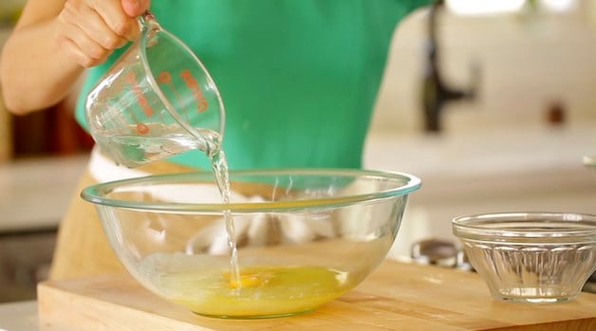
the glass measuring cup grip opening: 0.1 metres
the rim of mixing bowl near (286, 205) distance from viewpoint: 1.3 metres
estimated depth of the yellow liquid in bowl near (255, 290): 1.3 metres
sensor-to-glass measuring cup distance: 1.4 metres
